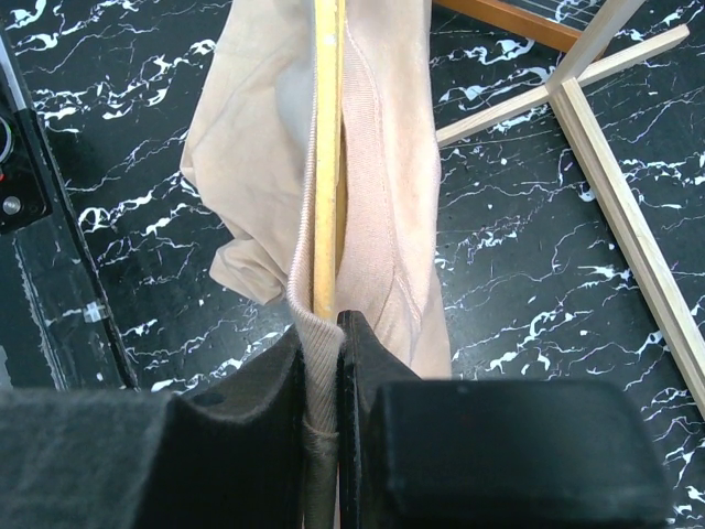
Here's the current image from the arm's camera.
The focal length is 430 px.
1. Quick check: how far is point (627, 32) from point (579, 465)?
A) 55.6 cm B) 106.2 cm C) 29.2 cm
A) 55.6 cm
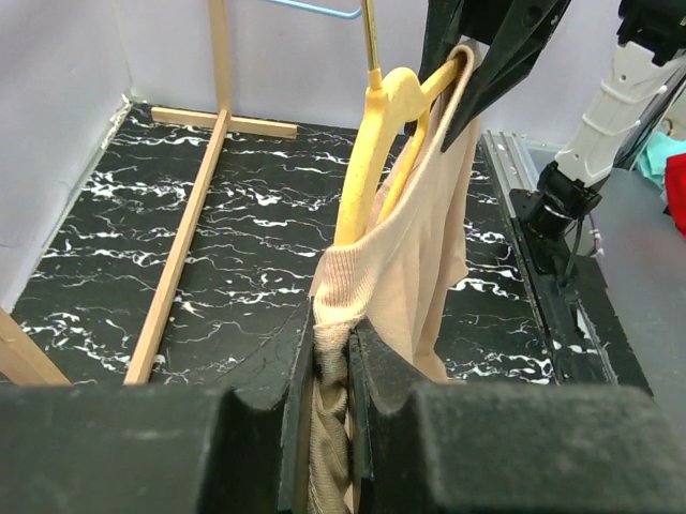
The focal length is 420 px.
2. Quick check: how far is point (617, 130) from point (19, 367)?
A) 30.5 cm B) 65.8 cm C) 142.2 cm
B) 65.8 cm
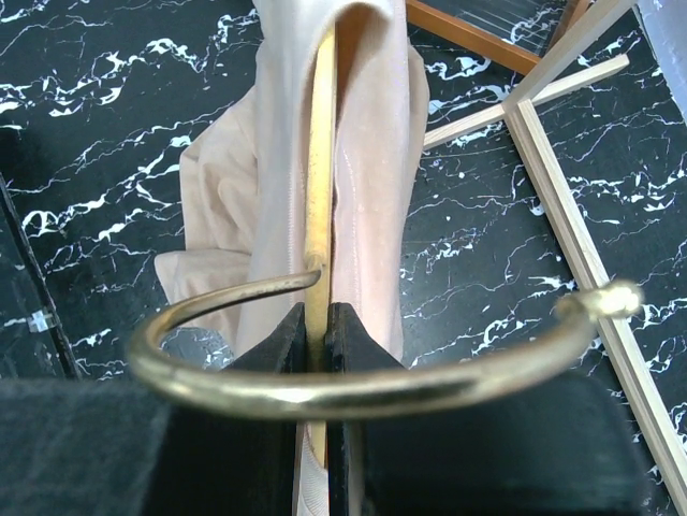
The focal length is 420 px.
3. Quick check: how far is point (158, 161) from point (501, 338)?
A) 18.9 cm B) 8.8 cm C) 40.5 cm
C) 40.5 cm
